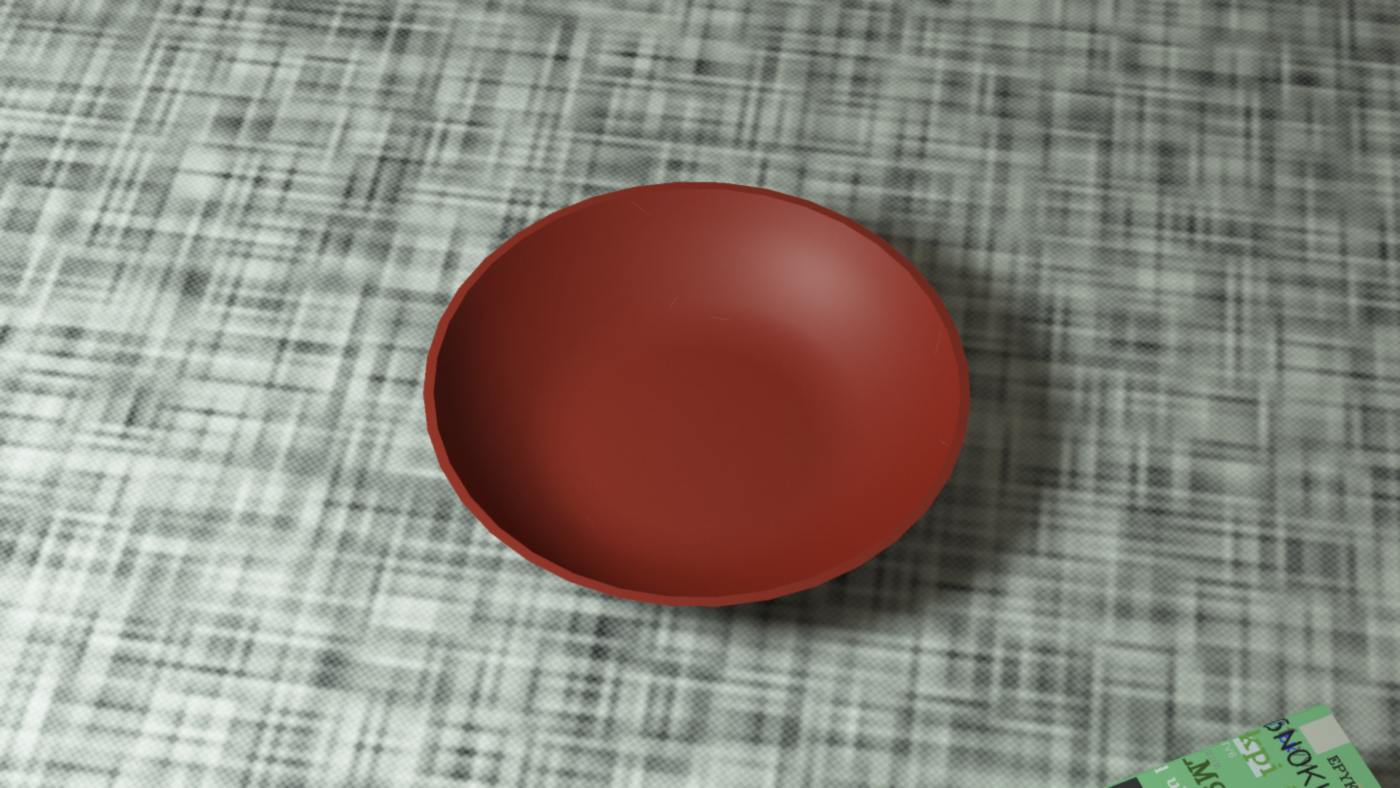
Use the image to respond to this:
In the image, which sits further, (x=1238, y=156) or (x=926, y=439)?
(x=1238, y=156)

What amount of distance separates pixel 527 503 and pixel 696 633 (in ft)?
0.205

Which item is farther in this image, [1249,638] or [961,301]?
[961,301]

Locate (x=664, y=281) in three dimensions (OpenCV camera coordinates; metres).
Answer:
(-0.011, -0.035, 0.768)

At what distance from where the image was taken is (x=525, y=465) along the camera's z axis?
726mm

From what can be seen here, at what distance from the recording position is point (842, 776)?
67.1cm

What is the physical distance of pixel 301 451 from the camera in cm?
74.0

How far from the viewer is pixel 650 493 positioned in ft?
2.381

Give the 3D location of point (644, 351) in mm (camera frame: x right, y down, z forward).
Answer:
(-17, -13, 760)

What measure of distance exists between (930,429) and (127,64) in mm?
316

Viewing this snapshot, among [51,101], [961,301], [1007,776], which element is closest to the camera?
[1007,776]

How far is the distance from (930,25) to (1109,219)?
10.6cm

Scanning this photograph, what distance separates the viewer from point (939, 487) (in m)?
0.693

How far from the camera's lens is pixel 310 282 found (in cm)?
78.2

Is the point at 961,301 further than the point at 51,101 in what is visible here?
No

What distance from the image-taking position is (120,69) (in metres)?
0.842

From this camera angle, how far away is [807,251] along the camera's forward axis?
76.3 centimetres

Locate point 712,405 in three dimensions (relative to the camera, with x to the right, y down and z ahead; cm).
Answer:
(0.4, 0.3, 74.7)

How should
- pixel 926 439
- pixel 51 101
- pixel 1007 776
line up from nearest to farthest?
pixel 1007 776, pixel 926 439, pixel 51 101

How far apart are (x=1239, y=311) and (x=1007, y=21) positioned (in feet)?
0.483

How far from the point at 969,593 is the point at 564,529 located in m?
0.118

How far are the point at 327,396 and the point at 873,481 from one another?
17.0cm

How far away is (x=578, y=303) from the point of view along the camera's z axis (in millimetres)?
761
